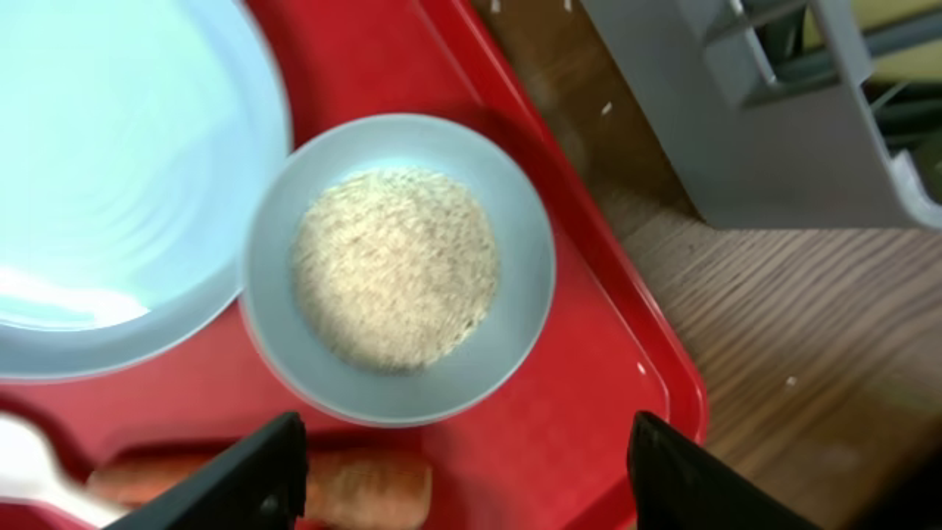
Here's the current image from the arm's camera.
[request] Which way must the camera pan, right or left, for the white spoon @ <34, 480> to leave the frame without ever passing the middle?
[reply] right
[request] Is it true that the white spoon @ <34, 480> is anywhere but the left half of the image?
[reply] no
